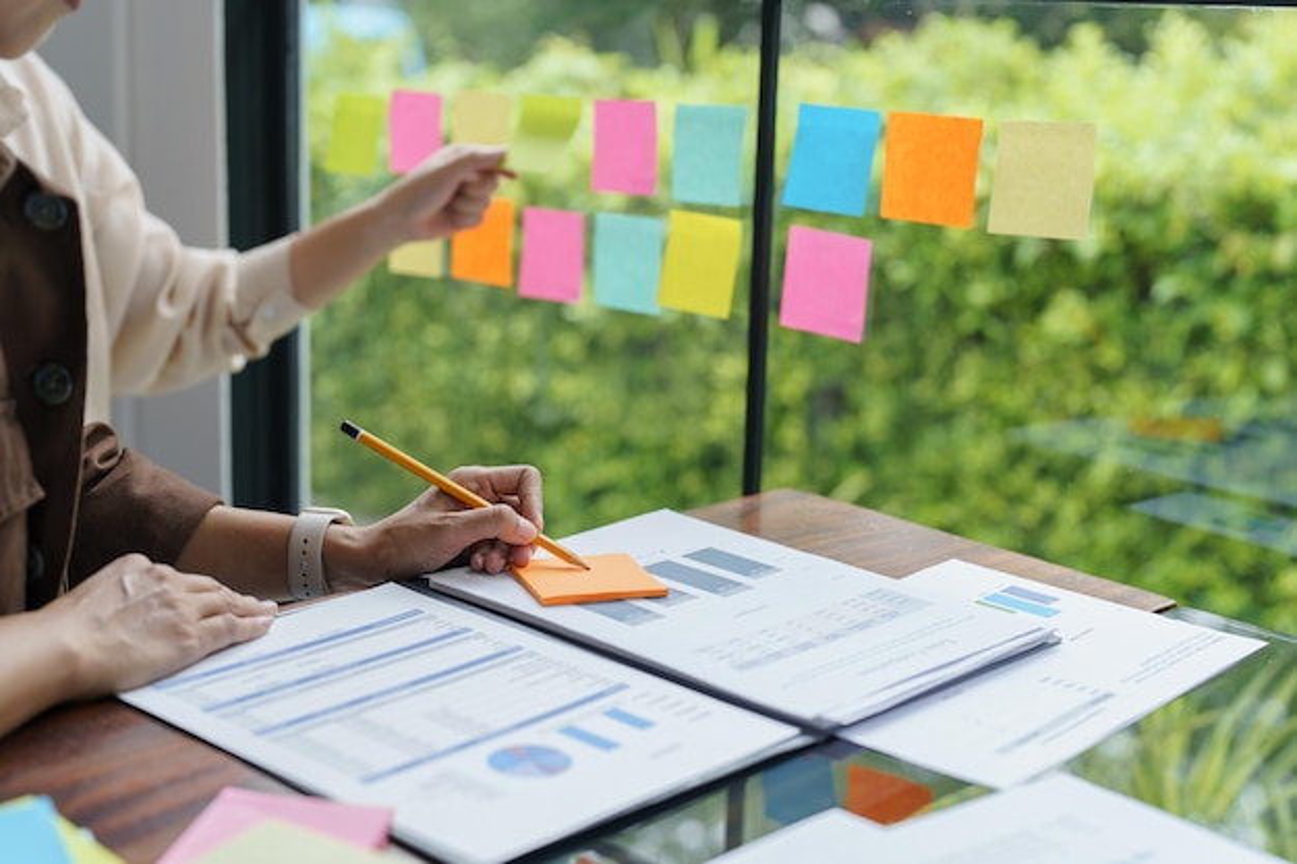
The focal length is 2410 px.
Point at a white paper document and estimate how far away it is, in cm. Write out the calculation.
Location: (771, 622)
Edges: (429, 579), (1045, 641)
Size in pixels = sqrt((1045 - 429)^2 + (641 - 579)^2) = 619 px
Real size: about 33.8 cm
Depth = focal length * real size / size in pixels = 2410 * 33.8 / 619 = 131.6 cm
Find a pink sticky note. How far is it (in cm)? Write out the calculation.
Location: (825, 282)
Edges: (821, 231), (831, 336)
Size in pixels = sqrt((831 - 821)^2 + (336 - 231)^2) = 105 px
Real size: about 7.6 cm
Depth = focal length * real size / size in pixels = 2410 * 7.6 / 105 = 174.4 cm
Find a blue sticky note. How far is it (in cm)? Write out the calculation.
Location: (831, 160)
Edges: (815, 208), (850, 108)
Size in pixels = sqrt((850 - 815)^2 + (208 - 108)^2) = 106 px
Real size: about 7.4 cm
Depth = focal length * real size / size in pixels = 2410 * 7.4 / 106 = 168.2 cm
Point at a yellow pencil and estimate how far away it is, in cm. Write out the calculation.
Location: (446, 485)
Edges: (342, 423), (589, 568)
Size in pixels = sqrt((589 - 342)^2 + (568 - 423)^2) = 286 px
Real size: about 16.8 cm
Depth = focal length * real size / size in pixels = 2410 * 16.8 / 286 = 141.6 cm
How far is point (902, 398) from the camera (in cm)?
205.1
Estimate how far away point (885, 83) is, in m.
1.893
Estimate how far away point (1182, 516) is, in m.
1.734
